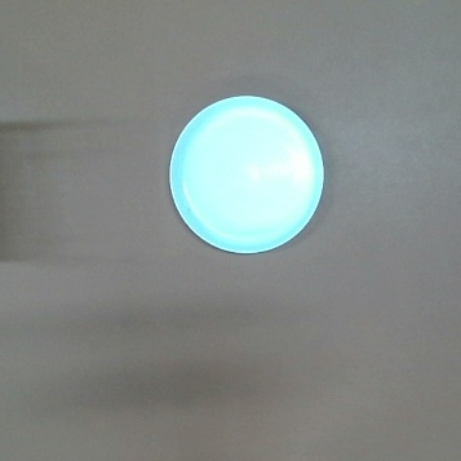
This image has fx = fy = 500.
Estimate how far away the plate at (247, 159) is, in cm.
60.5
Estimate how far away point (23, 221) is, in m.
0.632
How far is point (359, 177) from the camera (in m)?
0.610
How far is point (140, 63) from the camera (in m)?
0.597
